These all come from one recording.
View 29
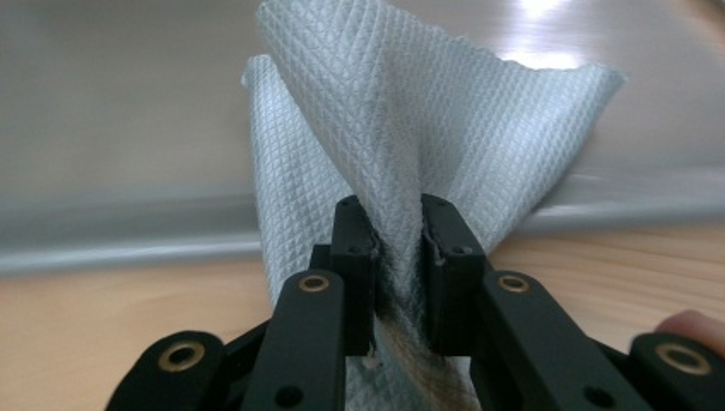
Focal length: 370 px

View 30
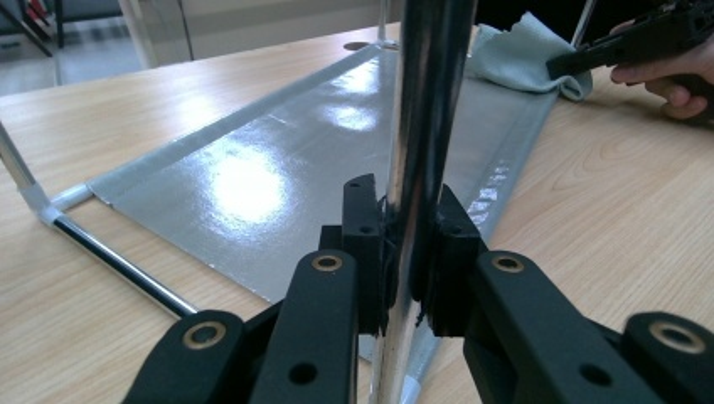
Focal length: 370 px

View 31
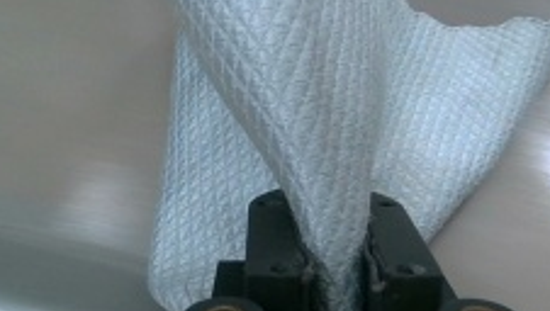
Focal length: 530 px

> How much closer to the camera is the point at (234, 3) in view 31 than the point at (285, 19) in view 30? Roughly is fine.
156 cm.
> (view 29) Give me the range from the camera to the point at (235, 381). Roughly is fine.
Approx. 6 cm.
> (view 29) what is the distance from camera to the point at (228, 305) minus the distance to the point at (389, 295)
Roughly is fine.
Approx. 7 cm.
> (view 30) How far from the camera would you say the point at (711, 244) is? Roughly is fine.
Approx. 23 cm.
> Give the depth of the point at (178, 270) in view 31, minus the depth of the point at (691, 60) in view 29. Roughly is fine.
-10 cm.
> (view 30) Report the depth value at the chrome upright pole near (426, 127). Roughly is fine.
Approx. 7 cm.
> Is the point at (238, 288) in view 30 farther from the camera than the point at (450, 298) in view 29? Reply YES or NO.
YES.
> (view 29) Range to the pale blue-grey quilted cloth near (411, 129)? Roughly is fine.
Approx. 11 cm.
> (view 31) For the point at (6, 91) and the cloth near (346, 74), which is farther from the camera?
The point at (6, 91).
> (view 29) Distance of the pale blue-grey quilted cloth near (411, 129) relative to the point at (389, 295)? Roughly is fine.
Approx. 5 cm.
